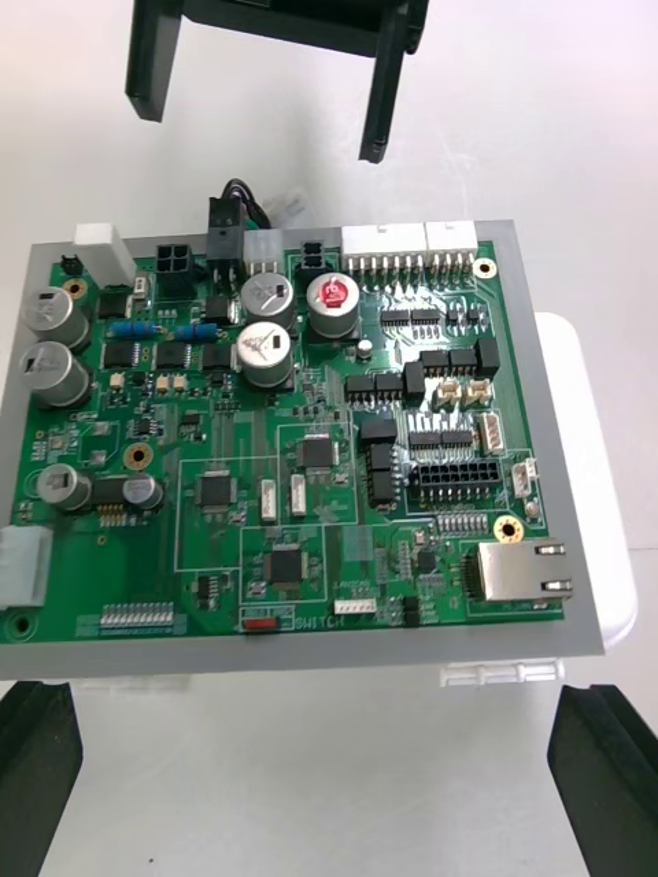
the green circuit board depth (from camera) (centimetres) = 17.1
